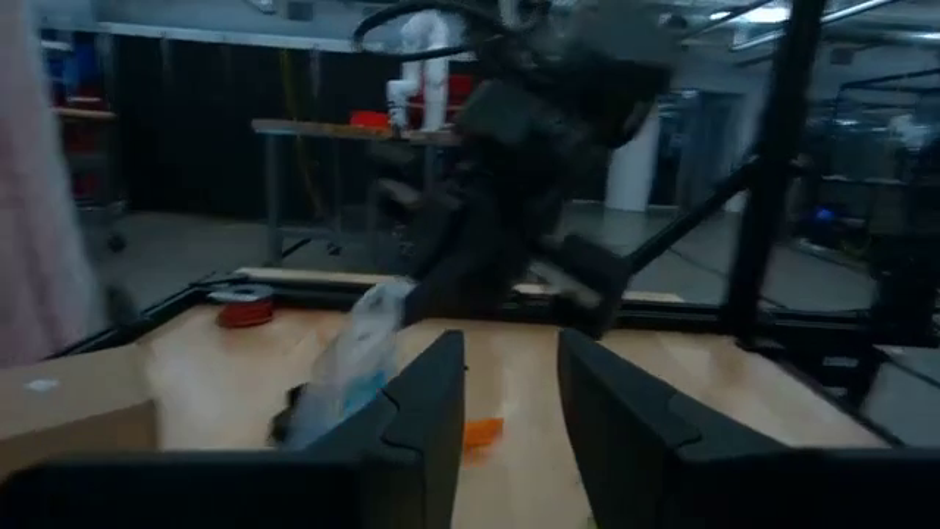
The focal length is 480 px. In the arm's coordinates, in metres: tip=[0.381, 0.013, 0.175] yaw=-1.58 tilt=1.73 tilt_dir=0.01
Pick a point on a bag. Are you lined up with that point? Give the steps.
Bag: at (354, 353)
Where the gripper would land, going straight down: below the picture
Offset right in the picture ~ -0.066 m
Offset up in the picture ~ 0.121 m
Picture right, in the arm's axes = (cos(yaw), sin(yaw)) = (cos(-1.58), sin(-1.58)) = (-0.009, -1.000)
Picture up, in the arm's axes = (-sin(yaw), cos(yaw)) = (1.000, -0.009)
Move = offset right * picture right + offset up * picture up = -0.066 * (-0.009, -1.000) + 0.121 * (1.000, -0.009) = (0.122, 0.065) m
New position = tip + move = (0.381, 0.013) + (0.122, 0.065) = (0.503, 0.078) m
Length of the move = sqrt(0.122**2 + 0.065**2) = 0.138 m
Lined up (within 0.02 m)? 0.138 >= 0.02, so no
